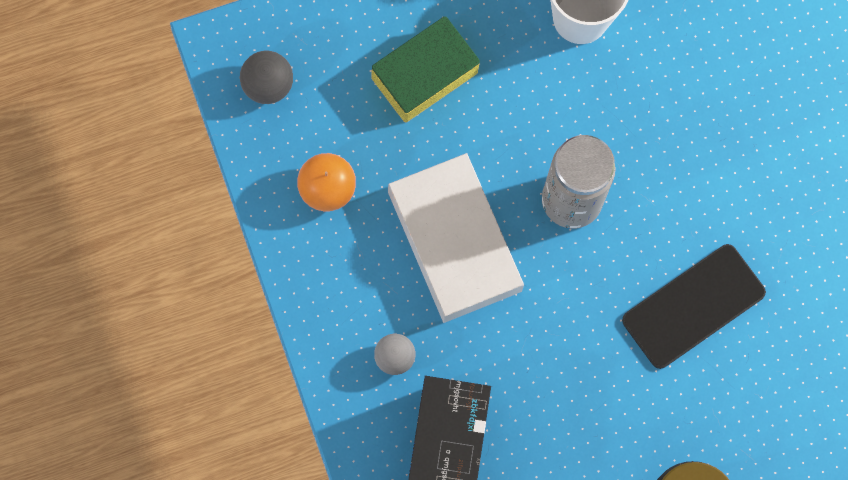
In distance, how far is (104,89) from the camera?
359.7cm

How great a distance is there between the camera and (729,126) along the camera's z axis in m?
2.635

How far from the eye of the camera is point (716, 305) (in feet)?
8.462

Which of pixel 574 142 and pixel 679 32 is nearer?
pixel 574 142

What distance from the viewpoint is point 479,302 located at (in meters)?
2.545

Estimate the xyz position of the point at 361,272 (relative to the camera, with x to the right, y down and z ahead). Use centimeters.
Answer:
(-6.6, 3.4, 258.4)

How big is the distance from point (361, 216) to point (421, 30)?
21.7 cm

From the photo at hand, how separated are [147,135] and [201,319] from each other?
0.286 metres

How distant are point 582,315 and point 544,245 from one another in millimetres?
85

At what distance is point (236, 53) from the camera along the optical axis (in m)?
2.637

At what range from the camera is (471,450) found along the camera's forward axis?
2465 mm

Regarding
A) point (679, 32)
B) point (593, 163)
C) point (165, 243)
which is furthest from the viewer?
point (165, 243)

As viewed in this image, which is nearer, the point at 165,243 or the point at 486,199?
the point at 486,199

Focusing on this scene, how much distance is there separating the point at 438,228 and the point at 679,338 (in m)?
0.277

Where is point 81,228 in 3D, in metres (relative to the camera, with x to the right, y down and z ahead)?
(-0.495, -0.017, 3.547)

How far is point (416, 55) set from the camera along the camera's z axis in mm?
2600

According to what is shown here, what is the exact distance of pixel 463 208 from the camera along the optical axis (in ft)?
8.423
